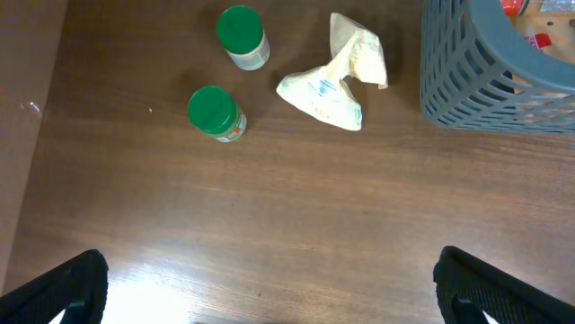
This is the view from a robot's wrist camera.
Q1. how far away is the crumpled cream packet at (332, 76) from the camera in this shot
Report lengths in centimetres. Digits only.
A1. 41.4

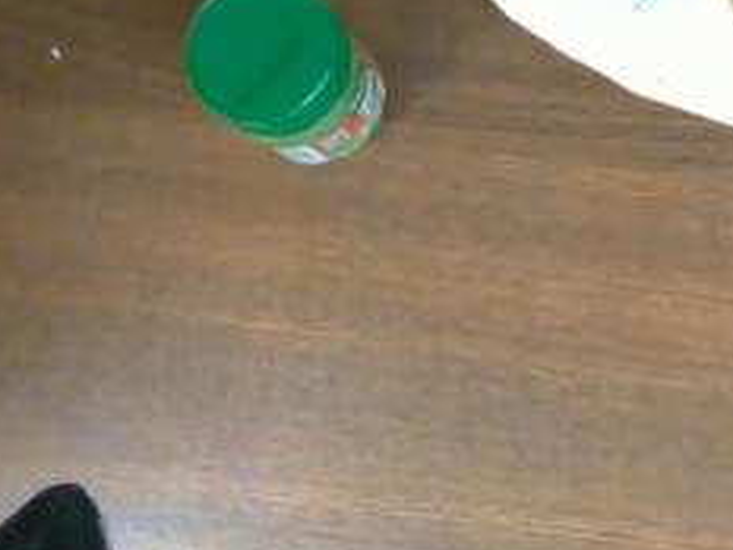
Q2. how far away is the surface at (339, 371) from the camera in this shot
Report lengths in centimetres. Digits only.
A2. 49.5

